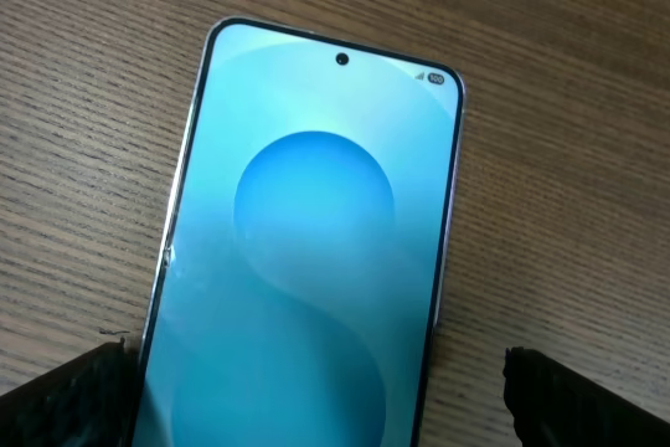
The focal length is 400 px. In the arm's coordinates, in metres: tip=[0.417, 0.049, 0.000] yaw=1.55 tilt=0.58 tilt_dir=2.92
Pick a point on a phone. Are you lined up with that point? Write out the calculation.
Phone: pixel (290, 322)
Where the gripper would land: (317, 360)
Gap right in the picture ~ -0.007 m
Gap up in the picture ~ 0.010 m
Picture right, in the arm's axes = (cos(yaw), sin(yaw)) = (cos(1.55), sin(1.55)) = (0.021, 1.000)
Picture up, in the arm's axes = (-sin(yaw), cos(yaw)) = (-1.000, 0.021)
Move = gap right * picture right + gap up * picture up = -0.007 * (0.021, 1.000) + 0.010 * (-1.000, 0.021) = (-0.010, -0.007) m
Target = tip + move = (0.417, 0.049) + (-0.010, -0.007) = (0.407, 0.042) m
Distance to move = sqrt((-0.010)**2 + (-0.007)**2) = 0.012 m
Lined up (within 0.02 m)? 0.012 < 0.02, so yes
